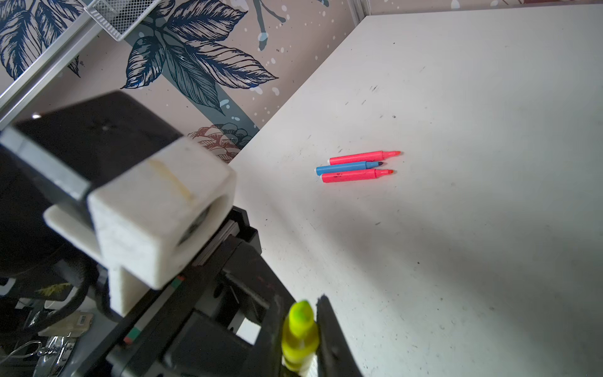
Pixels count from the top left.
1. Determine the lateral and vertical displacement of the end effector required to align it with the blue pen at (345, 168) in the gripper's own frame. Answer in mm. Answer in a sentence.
To center the blue pen at (345, 168) on the tool axis, the gripper moves 81 mm right and 52 mm down.
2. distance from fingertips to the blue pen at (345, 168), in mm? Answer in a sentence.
Measured at the fingertips, my distance to the blue pen at (345, 168) is 291 mm.
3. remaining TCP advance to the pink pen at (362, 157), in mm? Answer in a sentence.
Along the tool axis, the pink pen at (362, 157) sits beyond the tool tip by 275 mm.
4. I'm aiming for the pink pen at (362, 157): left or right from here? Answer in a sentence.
Relative to the end effector, the pink pen at (362, 157) falls on the right.
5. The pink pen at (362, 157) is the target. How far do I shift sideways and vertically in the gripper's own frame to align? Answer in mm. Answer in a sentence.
To line the gripper up with the pink pen at (362, 157) in its own frame, it should move 107 mm right and 34 mm down.
